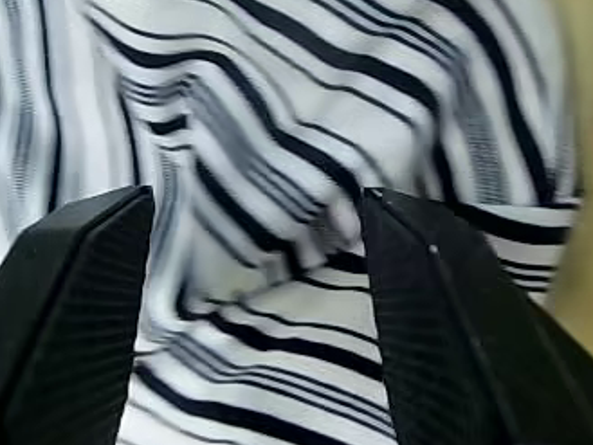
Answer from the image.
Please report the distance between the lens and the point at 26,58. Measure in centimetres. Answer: 14 cm or so.
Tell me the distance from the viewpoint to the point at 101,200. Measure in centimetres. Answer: Its depth is about 9 cm.
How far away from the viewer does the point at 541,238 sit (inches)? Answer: Roughly 4 in from the viewpoint.
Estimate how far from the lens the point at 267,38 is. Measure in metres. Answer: About 0.11 m.
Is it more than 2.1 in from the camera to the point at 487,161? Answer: Yes
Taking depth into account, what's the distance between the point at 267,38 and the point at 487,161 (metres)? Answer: Best guess: 0.05 m.
